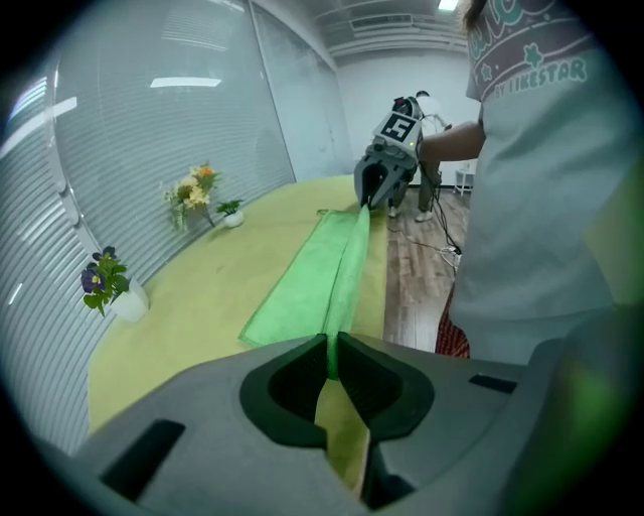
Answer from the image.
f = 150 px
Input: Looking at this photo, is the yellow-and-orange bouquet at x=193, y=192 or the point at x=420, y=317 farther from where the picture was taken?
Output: The point at x=420, y=317.
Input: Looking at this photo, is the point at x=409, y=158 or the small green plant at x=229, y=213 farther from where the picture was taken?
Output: The small green plant at x=229, y=213.
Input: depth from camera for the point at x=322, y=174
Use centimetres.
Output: 139.5cm.
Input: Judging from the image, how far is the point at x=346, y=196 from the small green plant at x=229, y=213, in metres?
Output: 0.350m.
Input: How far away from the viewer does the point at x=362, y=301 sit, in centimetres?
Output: 14.4cm.
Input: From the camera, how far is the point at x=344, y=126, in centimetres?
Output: 200.3cm.
